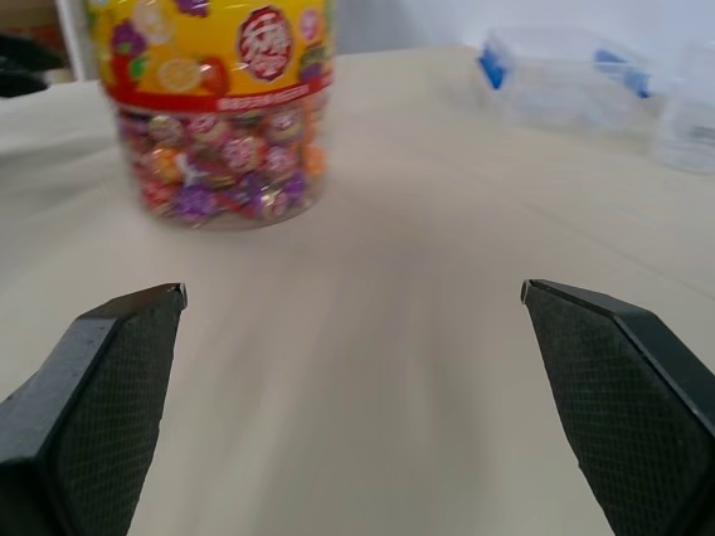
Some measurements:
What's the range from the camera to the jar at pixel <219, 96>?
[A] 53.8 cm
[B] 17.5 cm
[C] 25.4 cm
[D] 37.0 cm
[C] 25.4 cm
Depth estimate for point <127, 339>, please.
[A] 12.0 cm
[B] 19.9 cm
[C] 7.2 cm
[C] 7.2 cm
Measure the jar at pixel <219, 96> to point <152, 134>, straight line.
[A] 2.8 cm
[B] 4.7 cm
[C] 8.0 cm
[B] 4.7 cm
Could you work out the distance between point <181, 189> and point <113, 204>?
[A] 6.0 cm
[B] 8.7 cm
[A] 6.0 cm
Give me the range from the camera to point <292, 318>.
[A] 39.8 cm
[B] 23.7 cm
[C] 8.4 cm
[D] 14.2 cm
[B] 23.7 cm
